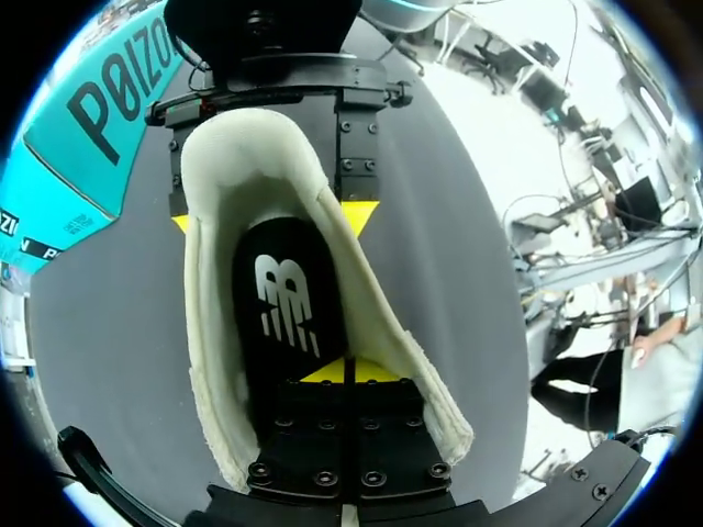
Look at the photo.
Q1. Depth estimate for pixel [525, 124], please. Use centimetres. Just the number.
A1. 179.4

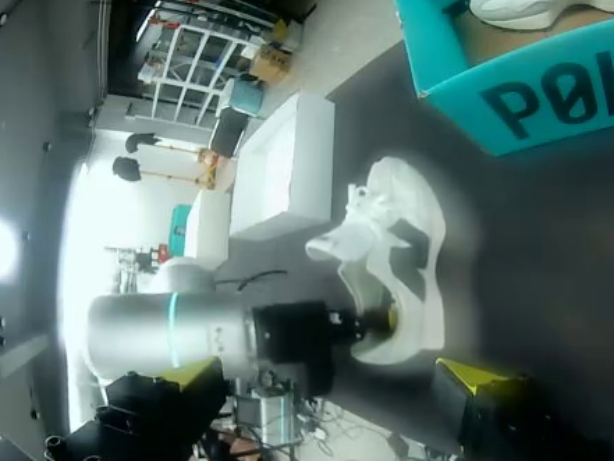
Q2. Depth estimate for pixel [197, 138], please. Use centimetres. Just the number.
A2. 477.8

